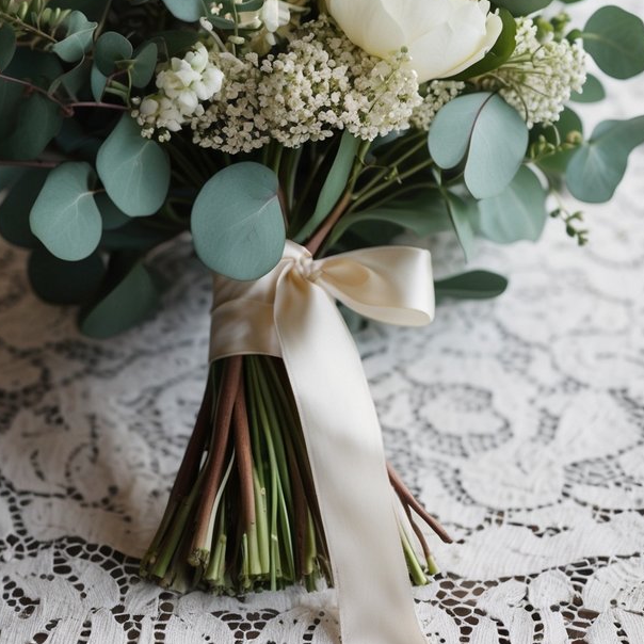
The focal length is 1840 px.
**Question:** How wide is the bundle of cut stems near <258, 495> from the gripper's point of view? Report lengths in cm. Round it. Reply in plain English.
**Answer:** Side to side, the width of the bundle of cut stems near <258, 495> is about 12 centimetres.

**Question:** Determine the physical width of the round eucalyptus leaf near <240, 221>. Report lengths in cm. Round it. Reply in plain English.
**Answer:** From the image, the width of the round eucalyptus leaf near <240, 221> is estimated at 4 centimetres.

